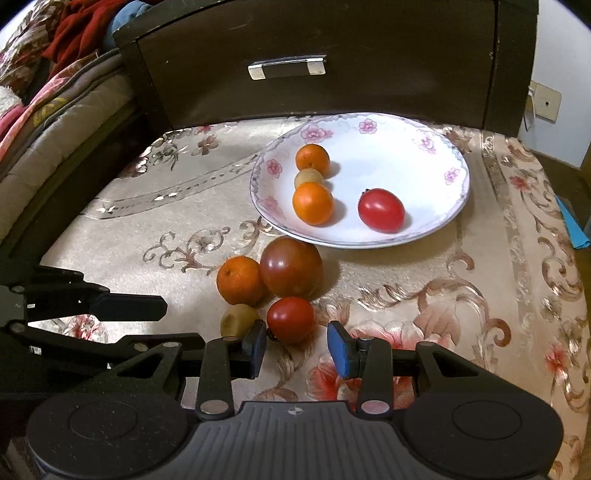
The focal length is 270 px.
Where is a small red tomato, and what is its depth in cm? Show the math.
Pixel: (380, 209)
Endpoints: (358, 202), (404, 217)
Apparent size = sqrt((404 - 358)**2 + (217 - 202)**2) = 48 px
Physical size ~ 3.4 cm
Depth = focal length * physical size / apparent size = 270 * 3.4 / 48 = 19.1 cm
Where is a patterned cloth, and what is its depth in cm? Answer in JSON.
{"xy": [491, 287], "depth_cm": 15.8}
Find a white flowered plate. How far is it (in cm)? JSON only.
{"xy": [395, 154], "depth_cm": 24.4}
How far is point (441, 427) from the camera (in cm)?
4.5
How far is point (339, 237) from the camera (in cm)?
20.1
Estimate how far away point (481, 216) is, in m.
0.193
